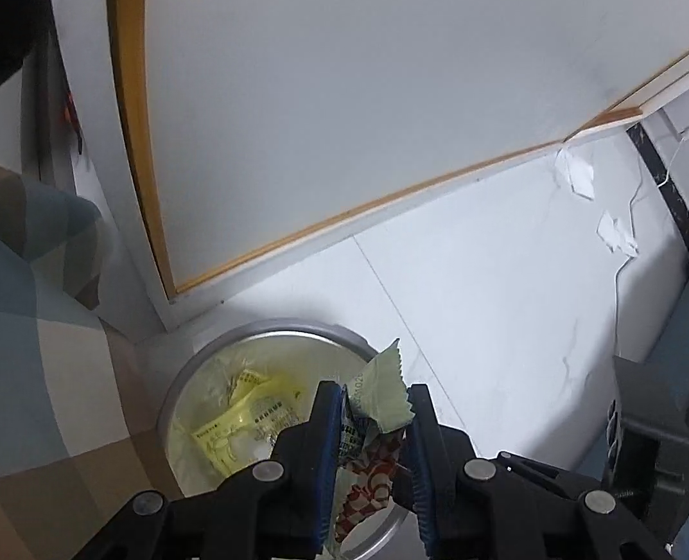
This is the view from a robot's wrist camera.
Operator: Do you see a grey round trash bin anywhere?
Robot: Yes.
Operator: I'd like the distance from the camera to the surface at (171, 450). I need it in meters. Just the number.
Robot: 0.233
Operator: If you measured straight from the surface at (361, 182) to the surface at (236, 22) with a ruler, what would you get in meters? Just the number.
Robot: 0.273
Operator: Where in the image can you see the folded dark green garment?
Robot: No folded dark green garment visible.
